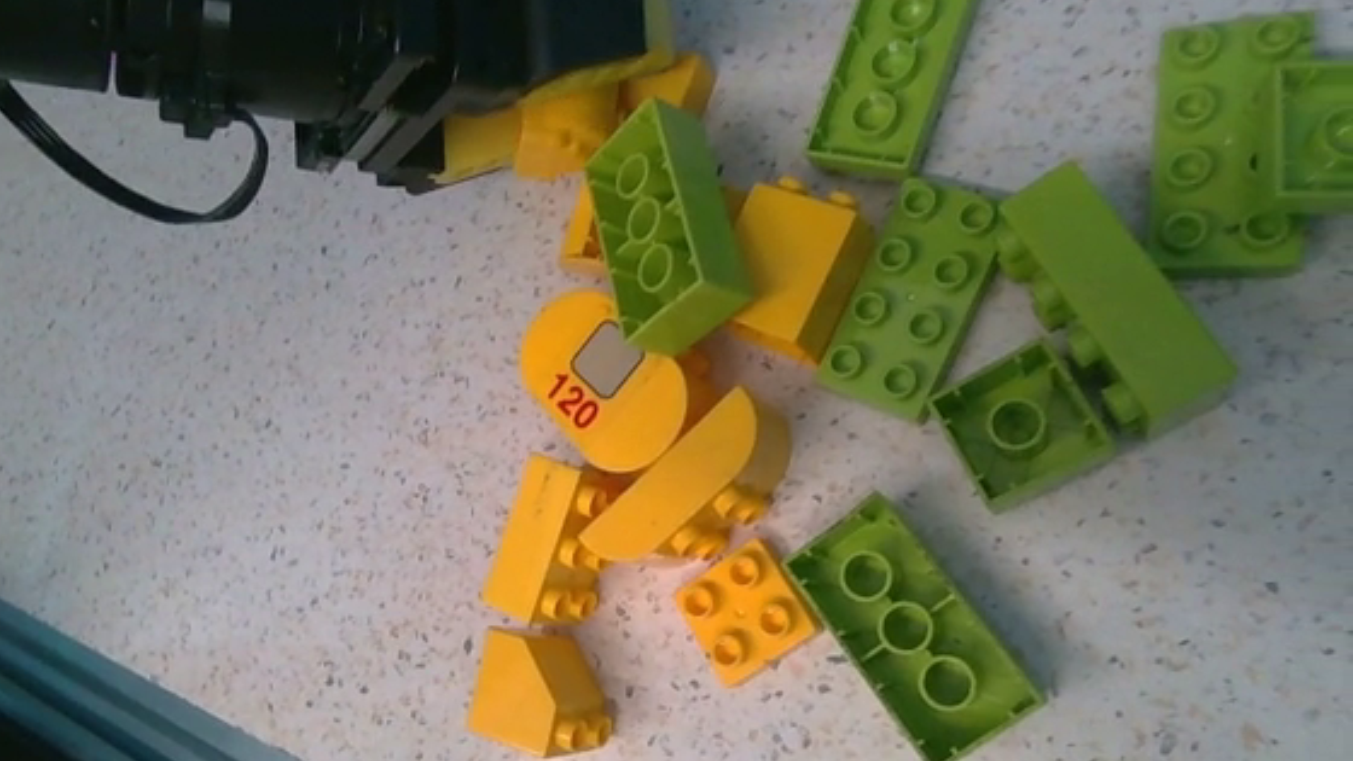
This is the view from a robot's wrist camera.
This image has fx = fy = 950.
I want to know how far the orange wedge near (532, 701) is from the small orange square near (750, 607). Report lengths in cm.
7 centimetres

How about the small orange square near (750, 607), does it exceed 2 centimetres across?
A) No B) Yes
B

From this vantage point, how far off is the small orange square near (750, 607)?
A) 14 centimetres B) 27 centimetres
B

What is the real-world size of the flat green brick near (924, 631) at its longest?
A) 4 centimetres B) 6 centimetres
B

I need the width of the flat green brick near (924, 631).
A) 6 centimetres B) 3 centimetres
B

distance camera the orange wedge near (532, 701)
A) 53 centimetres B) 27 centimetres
B

